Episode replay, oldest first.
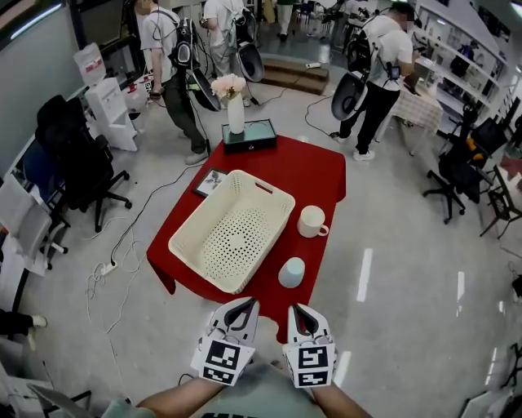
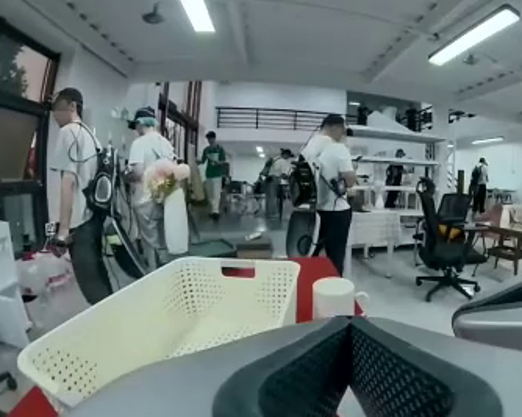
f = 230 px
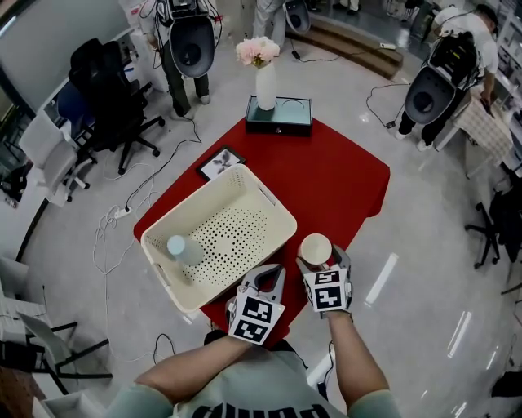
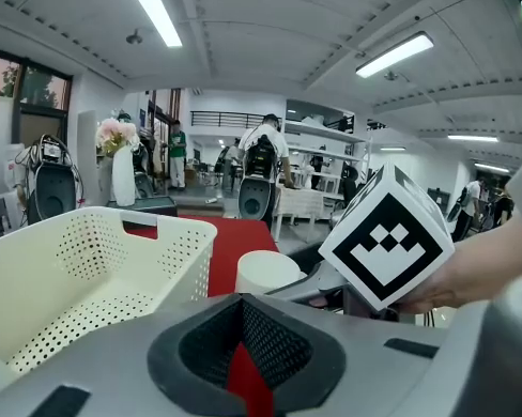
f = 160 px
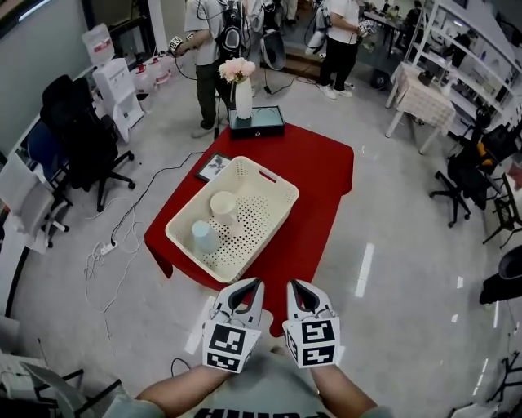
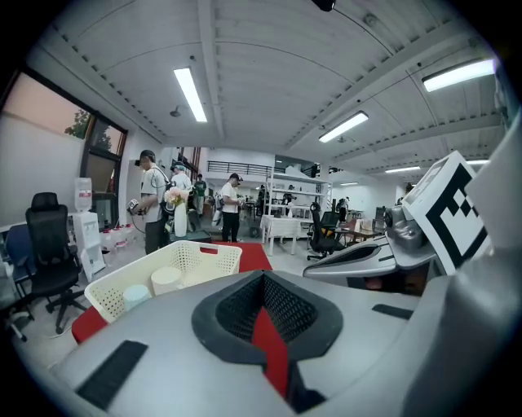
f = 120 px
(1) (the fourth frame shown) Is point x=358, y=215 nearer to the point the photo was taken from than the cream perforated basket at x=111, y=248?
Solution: Yes
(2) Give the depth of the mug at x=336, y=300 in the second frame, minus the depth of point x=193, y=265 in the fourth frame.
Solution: 0.29 m
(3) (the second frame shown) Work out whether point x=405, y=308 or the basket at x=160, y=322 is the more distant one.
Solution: Point x=405, y=308
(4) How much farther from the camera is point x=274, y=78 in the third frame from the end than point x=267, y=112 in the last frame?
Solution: 0.72 m
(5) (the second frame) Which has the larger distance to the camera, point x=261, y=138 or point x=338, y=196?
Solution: Point x=261, y=138
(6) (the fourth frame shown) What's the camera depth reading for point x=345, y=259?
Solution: 0.10 m
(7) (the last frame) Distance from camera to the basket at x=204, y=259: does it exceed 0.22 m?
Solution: Yes
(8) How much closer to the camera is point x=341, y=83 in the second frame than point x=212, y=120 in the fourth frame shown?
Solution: 1.78 m
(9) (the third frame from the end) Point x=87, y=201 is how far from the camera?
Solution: 1.66 m
